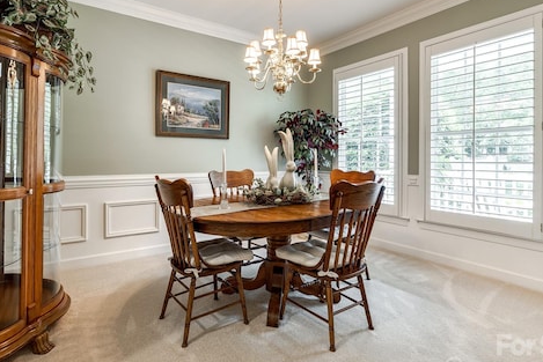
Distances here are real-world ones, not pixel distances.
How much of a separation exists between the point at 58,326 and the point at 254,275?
5.39 ft

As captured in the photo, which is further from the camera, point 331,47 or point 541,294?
point 331,47

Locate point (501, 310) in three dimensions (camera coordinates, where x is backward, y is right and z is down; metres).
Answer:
(-2.59, 1.70, 0.95)

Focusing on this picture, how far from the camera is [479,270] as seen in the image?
10.8 feet

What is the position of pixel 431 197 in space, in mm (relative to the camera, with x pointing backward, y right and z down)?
(-3622, 1727, 157)

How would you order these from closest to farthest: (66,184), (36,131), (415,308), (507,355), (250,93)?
(36,131), (507,355), (415,308), (66,184), (250,93)

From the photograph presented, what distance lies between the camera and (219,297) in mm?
2600

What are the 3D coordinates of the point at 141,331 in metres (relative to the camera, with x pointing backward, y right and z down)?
(-2.07, -0.86, 0.98)

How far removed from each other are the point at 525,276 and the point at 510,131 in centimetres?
130

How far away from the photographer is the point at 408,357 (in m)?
1.94

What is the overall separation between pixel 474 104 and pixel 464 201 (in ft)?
3.16

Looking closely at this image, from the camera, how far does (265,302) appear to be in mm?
2560

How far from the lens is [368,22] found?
397 cm

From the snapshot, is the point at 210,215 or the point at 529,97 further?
the point at 529,97

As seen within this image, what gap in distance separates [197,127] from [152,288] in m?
1.96

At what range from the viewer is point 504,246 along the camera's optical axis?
316cm

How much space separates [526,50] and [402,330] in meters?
2.62

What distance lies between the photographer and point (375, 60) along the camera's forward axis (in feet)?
13.2

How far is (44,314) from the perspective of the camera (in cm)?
185

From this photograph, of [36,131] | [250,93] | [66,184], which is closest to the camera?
[36,131]

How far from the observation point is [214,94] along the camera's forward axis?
3.95m

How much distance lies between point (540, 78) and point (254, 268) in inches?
121
